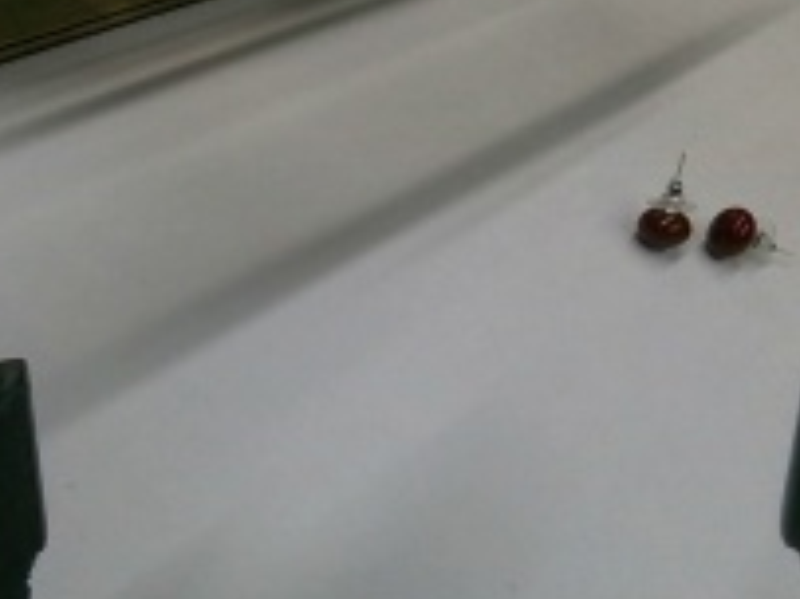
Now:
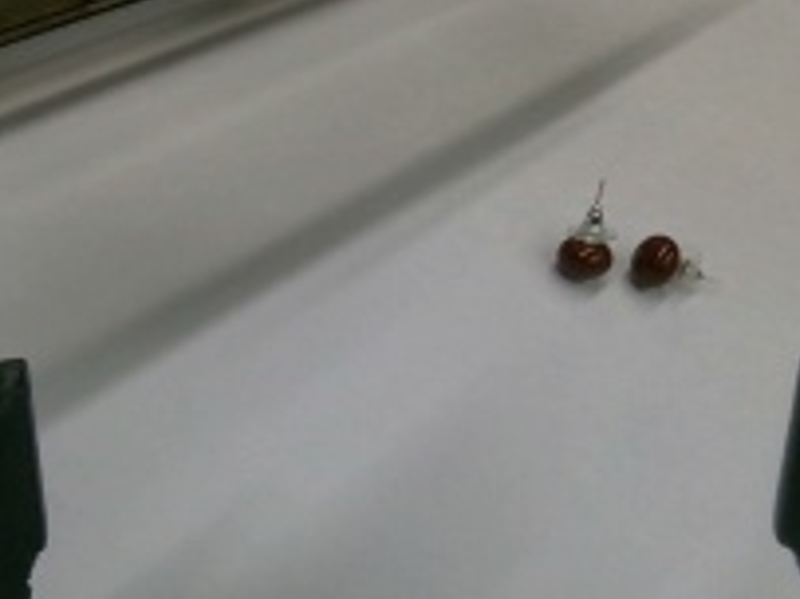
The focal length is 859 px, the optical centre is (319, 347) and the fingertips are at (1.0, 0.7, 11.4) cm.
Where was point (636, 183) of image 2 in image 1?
[711, 162]
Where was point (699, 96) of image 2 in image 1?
[765, 86]
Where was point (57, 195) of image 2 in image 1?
[165, 163]
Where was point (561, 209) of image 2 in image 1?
[641, 183]
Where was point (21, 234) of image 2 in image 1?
[133, 198]
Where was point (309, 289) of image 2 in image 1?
[402, 253]
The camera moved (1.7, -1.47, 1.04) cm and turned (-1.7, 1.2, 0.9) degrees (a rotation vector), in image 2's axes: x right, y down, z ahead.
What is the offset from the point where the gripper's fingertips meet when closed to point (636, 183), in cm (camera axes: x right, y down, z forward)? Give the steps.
Match in image 1: (711, 162)
Lens distortion: small
Corrected for the turn = (711, 162) rotated by (1.7, -1.2, -0.9) degrees = (689, 131)
Parallax in x = 689 - 636 = 53 px
Pixels from centre = 689 - 319 = 370 px
Depth = (focal length × move right - pixels from centre × move ahead) / parallax = (859 × 1.7 - 370 × 1.04) / 53 = (1460.3 - 384.8) / 53 = 1075.5 / 53 = 20.3 cm
Right of the camera = (x - centre x) × depth / focal length = (636 - 319) × 20.3 / 859 = 7.5 cm
Down from the camera = (y - centre y) × depth / focal length = (183 - 347) × 20.3 / 859 = -3.9 cm
Offset = (right, down, depth) - fingertips = (7.5, -3.9, 20.3) - (1.0, 0.7, 11.4) = (6.5, -4.6, 8.9) cm
Between the fingers? no
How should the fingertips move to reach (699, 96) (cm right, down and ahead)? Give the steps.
Match in image 1: (765, 86)
Lens distortion: small
Corrected for the turn = (765, 86) rotated by (1.7, -1.2, -0.9) degrees = (742, 54)
Parallax in x = 742 - 699 = 43 px
Pixels from centre = 742 - 319 = 423 px
Depth = (focal length × move right - pixels from centre × move ahead) / parallax = (859 × 1.7 - 423 × 1.04) / 43 = (1460.3 - 439.92) / 43 = 1020.38 / 43 = 23.7 cm
Right of the camera = (x - centre x) × depth / focal length = (699 - 319) × 23.7 / 859 = 10.5 cm
Down from the camera = (y - centre y) × depth / focal length = (96 - 347) × 23.7 / 859 = -6.9 cm
Offset = (right, down, depth) - fingertips = (10.5, -6.9, 23.7) - (1.0, 0.7, 11.4) = (9.5, -7.6, 12.3) cm
Between the fingers? no
